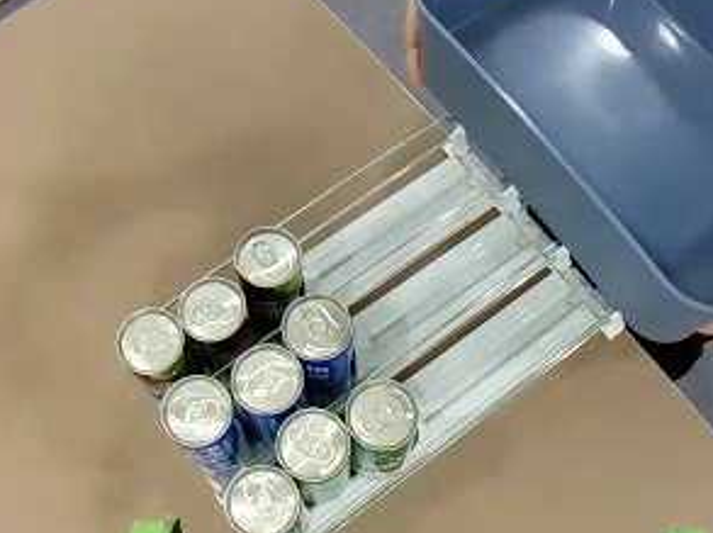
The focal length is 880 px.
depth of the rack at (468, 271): 31 inches
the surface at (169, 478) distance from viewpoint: 29 inches
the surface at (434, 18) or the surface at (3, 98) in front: The surface at (434, 18)
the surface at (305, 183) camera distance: 33 inches
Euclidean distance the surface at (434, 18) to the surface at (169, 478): 17 inches
